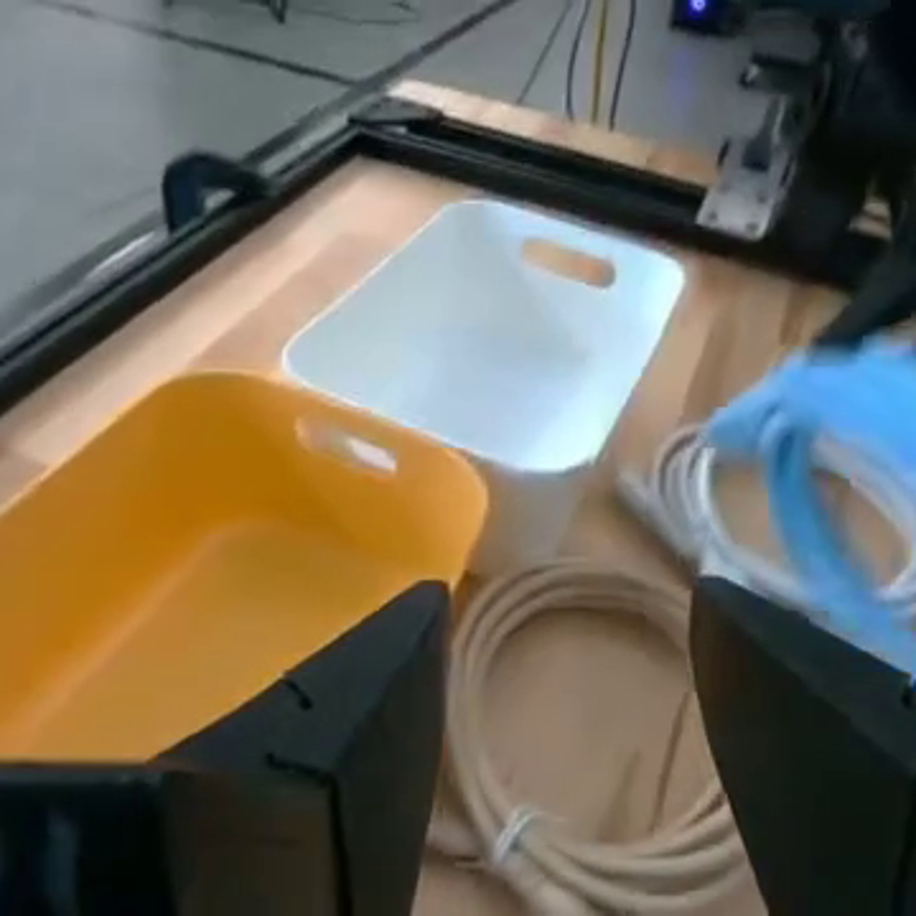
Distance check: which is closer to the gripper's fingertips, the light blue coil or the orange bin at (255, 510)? The light blue coil.
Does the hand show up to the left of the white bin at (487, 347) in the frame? No.
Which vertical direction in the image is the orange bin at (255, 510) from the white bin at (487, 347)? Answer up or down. Down.
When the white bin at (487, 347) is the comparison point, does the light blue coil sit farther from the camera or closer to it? Closer.
